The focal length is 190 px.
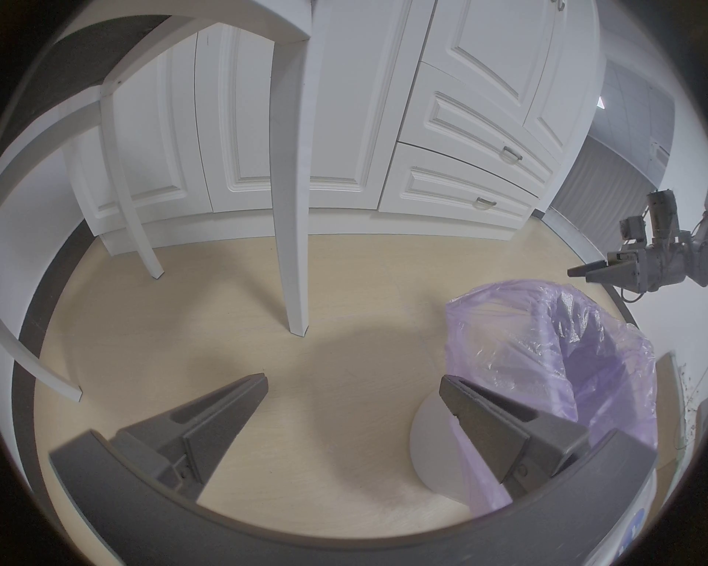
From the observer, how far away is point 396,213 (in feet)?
1.71

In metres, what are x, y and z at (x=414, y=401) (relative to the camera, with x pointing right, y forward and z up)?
(0.098, 0.269, -0.189)

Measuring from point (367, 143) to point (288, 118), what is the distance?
1.060ft

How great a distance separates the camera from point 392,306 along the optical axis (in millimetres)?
392

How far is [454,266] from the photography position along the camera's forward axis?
53.6 cm

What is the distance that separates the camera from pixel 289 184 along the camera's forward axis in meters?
0.13

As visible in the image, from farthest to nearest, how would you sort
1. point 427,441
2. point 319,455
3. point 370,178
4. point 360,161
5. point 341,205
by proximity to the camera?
point 341,205 > point 370,178 > point 360,161 > point 427,441 > point 319,455

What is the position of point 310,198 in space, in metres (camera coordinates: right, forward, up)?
(-0.100, 0.413, 0.197)

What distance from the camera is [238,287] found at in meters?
0.35

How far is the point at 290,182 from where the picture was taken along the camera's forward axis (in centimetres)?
12.9

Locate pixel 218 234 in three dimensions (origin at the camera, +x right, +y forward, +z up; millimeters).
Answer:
(-344, 415, 125)

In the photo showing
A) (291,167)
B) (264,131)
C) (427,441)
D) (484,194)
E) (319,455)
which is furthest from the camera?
(484,194)

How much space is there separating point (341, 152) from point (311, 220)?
0.18 meters

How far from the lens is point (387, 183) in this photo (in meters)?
0.43

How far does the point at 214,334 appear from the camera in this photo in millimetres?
278

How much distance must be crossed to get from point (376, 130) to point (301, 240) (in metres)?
0.33

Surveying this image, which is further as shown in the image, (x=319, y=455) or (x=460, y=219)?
(x=460, y=219)

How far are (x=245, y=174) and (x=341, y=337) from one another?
0.38m

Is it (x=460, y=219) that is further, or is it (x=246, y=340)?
(x=460, y=219)

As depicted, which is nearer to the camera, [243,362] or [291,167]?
[291,167]

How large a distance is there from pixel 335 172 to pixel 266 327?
0.35 meters

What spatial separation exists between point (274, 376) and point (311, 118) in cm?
31.0

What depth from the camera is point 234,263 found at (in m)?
0.39
